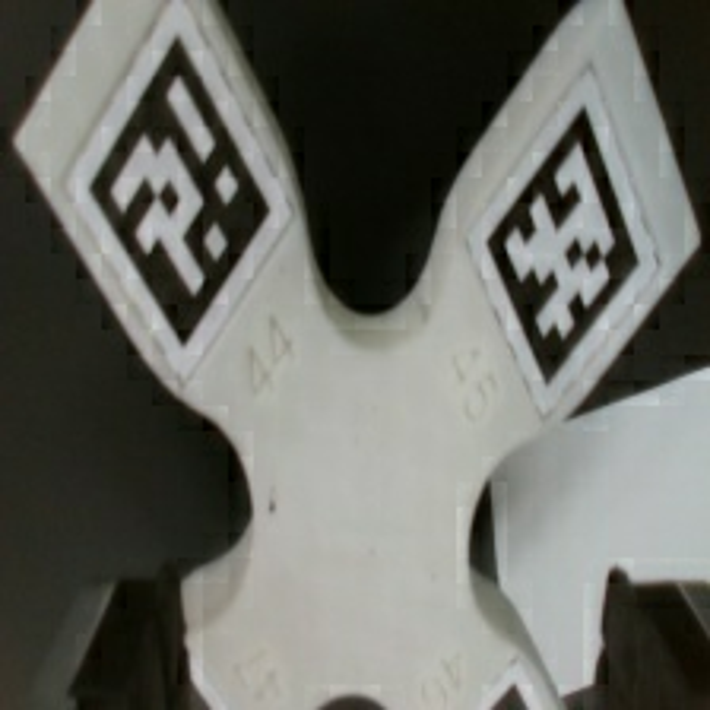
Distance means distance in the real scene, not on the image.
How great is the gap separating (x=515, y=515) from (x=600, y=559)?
28mm

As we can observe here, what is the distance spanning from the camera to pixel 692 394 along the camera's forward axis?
0.141 m

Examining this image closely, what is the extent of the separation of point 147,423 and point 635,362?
12.9cm

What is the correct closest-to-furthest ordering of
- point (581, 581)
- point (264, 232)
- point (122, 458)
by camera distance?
point (264, 232) < point (122, 458) < point (581, 581)

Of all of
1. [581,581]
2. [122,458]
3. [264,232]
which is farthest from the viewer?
[581,581]

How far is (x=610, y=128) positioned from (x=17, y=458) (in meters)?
0.138

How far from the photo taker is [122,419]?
0.126 metres

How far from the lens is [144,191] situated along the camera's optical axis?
78mm

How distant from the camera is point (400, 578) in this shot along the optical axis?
0.311 ft

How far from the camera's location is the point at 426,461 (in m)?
0.091

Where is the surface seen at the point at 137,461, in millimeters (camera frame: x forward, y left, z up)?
(128, 57, -16)

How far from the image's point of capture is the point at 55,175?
2.99 inches

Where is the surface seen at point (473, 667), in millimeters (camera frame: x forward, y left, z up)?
(100, -23, -36)

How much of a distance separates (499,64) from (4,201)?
116mm

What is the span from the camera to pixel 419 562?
0.094 meters

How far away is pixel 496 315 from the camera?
3.45 inches

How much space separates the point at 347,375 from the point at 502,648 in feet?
0.149

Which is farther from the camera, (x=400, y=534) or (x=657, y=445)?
(x=657, y=445)

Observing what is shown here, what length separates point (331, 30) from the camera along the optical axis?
115 millimetres

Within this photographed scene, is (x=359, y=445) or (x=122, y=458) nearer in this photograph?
(x=359, y=445)

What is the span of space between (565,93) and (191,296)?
64 millimetres

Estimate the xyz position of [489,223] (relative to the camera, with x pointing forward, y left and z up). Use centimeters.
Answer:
(8.5, -2.2, 1.2)

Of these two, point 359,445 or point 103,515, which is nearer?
point 359,445
